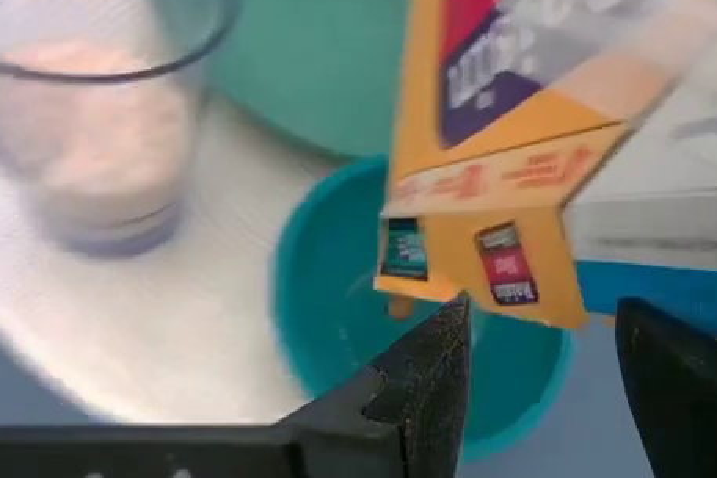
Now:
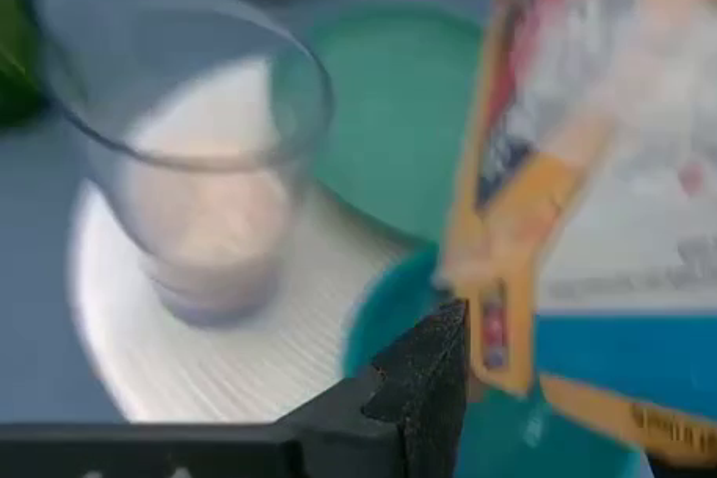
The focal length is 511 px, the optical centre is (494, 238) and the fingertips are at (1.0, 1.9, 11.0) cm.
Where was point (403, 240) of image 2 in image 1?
[329, 157]
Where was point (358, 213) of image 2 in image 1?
[273, 128]
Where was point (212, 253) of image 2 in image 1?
[102, 176]
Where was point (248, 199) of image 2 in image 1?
[141, 116]
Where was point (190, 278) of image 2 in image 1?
[79, 206]
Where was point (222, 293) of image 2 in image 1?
[121, 222]
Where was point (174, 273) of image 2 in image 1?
[57, 201]
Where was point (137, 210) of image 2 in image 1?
[6, 137]
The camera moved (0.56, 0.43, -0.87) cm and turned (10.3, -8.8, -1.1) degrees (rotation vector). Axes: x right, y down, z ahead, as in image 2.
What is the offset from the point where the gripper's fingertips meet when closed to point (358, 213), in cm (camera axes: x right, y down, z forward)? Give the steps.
In image 1: (273, 128)
Lens distortion: small
Corrected for the turn = (273, 128) rotated by (-10.3, 8.8, 1.1) degrees = (366, 222)
Shift in y = 222 − 213 = 9 px, too small to triangulate
Depth ≈ 32.3 cm
Right of the camera = (x − centre x) × depth / focal length = (358 − 494) × 32.3 / 511 = -8.6 cm
Down from the camera = (y − centre y) × depth / focal length = (213 − 238) × 32.3 / 511 = -1.6 cm
Offset = (right, down, depth) − fingertips = (-8.6, -1.6, 32.3) − (1.0, 1.9, 11.0) = (-9.6, -3.5, 21.3) cm
Would the fingertips close on that exact spot? no
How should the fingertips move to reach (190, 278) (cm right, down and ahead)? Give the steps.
In image 1: (79, 206)
Lens distortion: small
Corrected for the turn = (79, 206) rotated by (-10.3, 8.8, 1.1) degrees = (194, 290)
Shift in y = 290 − 278 = 12 px
Pixels from centre = 290 − 238 = 52 px
Depth = (focal length × move down − pixels from centre × move ahead) / shift = (511 × 0.43 − 52 × (-0.87)) / 12 = (219.73 − (-45.24)) / 12 = 264.97 / 12 = 22.1 cm
Right of the camera ≈ -13.3 cm
Down from the camera ≈ 1.7 cm
Offset = (right, down, depth) − fingertips = (-13.3, 1.7, 22.1) − (1.0, 1.9, 11.0) = (-14.3, -0.2, 11.1) cm
Would the fingertips close on that exact spot? no
